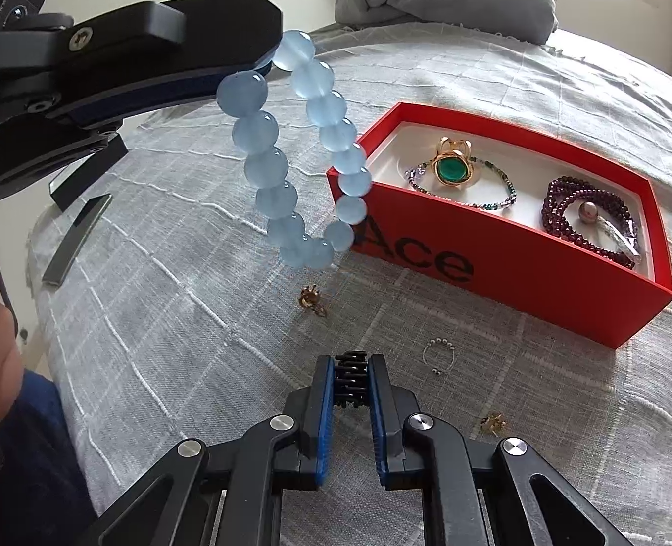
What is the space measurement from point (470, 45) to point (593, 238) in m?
0.570

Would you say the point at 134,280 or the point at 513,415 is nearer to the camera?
the point at 513,415

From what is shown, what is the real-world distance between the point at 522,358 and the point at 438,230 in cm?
7.6

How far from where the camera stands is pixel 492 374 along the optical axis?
126 mm

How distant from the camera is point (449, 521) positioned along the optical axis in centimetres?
4.2

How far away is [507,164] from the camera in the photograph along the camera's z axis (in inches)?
5.92

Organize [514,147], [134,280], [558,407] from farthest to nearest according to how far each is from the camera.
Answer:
[134,280], [514,147], [558,407]

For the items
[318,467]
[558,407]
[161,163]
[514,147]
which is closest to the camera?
[318,467]

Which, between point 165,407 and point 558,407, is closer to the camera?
point 558,407

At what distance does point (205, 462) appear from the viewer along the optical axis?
6.2cm

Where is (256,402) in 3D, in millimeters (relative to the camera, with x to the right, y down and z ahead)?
(-42, 67, 145)

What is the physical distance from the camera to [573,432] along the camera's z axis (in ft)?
0.313

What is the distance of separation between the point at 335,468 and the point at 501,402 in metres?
0.083

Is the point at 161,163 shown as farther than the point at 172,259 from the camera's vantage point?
Yes

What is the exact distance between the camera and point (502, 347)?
131 millimetres

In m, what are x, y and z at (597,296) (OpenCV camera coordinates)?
(0.116, 0.009, 0.099)

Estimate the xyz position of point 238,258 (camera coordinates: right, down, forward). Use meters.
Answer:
(-0.070, -0.011, 0.211)

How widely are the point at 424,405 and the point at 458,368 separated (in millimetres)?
24

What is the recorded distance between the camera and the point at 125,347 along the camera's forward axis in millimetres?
190

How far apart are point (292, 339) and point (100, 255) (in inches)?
11.24

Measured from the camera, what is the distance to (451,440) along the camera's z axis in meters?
0.067

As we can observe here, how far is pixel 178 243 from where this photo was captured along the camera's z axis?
243 mm

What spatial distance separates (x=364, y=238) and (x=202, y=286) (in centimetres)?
12.0
